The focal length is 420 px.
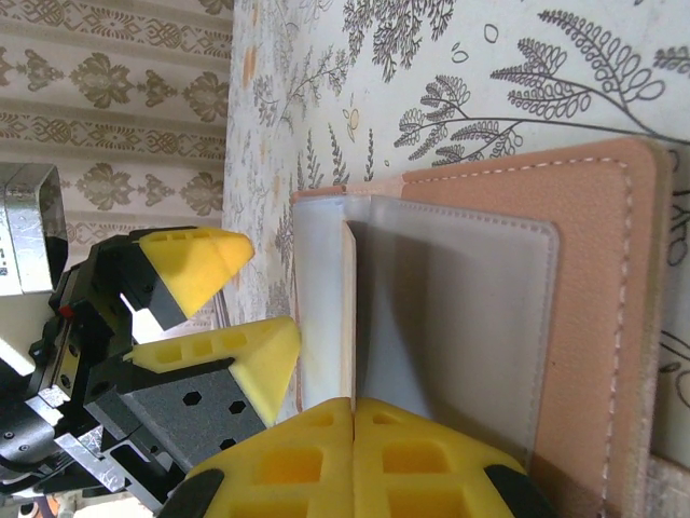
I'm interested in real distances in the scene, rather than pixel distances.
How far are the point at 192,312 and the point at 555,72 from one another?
0.242 meters

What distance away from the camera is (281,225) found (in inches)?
10.03

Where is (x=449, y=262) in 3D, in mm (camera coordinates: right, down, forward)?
(22, 1, 91)

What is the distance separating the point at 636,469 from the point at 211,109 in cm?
65.0

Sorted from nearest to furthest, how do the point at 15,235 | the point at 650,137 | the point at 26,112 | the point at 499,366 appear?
1. the point at 650,137
2. the point at 499,366
3. the point at 15,235
4. the point at 26,112

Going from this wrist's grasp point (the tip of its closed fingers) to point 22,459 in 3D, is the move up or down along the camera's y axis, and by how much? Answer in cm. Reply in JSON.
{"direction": "down", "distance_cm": 4.7}

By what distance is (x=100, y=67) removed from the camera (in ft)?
1.789

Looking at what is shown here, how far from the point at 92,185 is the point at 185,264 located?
1.459 feet

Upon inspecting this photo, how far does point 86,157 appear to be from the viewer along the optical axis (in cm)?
57.5

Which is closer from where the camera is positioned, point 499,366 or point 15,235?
point 499,366

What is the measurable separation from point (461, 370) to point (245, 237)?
196 mm

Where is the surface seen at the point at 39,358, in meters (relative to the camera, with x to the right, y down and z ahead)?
(-0.120, 0.039, 0.162)

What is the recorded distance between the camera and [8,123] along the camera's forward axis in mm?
532

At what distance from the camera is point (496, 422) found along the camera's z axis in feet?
0.254

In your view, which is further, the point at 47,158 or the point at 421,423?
the point at 47,158

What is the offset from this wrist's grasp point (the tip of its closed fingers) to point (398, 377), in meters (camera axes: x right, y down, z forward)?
(0.012, -0.004, 0.021)

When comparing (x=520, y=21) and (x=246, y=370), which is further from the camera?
(x=246, y=370)

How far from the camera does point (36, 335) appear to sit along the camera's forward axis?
170 millimetres

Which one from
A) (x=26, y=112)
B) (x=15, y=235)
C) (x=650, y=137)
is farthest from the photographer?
(x=26, y=112)

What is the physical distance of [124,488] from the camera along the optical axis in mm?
168

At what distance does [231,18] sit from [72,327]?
1.761 feet

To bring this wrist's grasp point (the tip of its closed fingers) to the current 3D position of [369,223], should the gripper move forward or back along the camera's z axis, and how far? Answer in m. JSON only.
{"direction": "forward", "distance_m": 0.033}

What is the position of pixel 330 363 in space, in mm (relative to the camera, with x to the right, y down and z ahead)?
(-7, 39, 156)

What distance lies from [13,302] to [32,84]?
1.676 ft

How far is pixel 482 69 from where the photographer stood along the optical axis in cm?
8.8

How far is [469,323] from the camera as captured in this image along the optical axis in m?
0.085

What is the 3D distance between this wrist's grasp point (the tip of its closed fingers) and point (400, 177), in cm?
6.2
